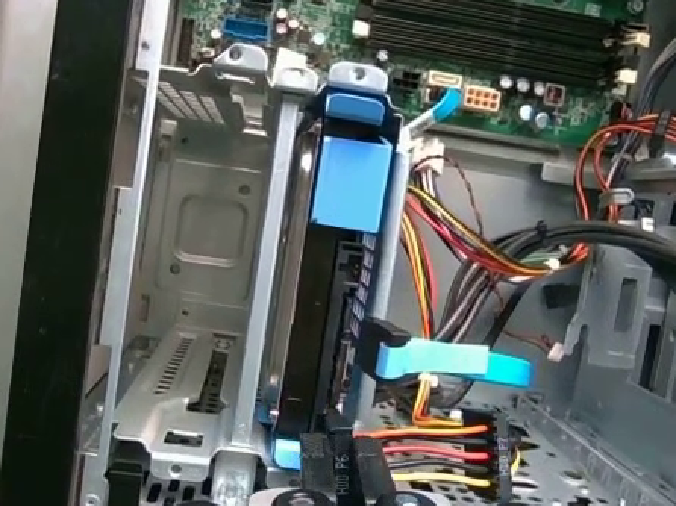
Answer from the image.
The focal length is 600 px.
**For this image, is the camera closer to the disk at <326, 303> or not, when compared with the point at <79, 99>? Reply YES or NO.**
NO

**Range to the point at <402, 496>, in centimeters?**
approx. 12.2 centimeters

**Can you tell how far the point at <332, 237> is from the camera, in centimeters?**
approx. 18.6 centimeters

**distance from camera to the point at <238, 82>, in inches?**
approx. 7.6 inches

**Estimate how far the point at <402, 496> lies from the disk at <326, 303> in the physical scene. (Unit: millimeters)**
approx. 76 millimeters

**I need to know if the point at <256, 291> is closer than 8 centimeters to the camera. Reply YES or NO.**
NO

